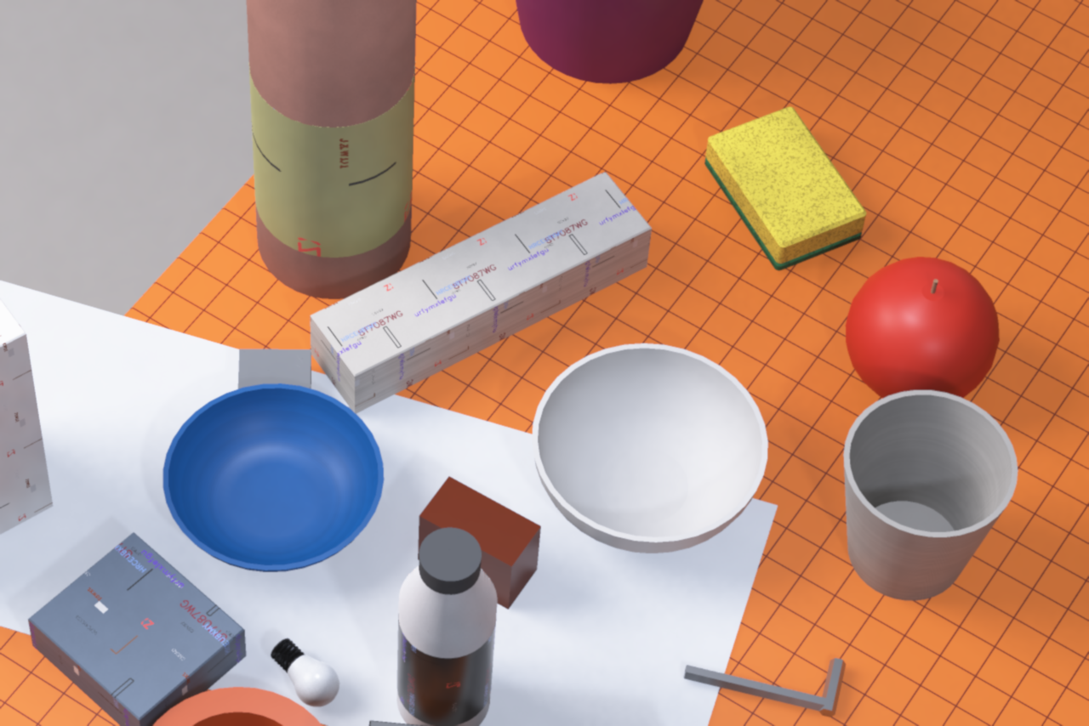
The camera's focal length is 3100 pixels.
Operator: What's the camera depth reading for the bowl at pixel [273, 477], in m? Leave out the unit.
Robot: 1.68
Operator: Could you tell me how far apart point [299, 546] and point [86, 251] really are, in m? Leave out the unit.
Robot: 1.01
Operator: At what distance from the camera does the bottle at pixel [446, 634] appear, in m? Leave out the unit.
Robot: 1.51
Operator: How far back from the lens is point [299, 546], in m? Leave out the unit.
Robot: 1.65
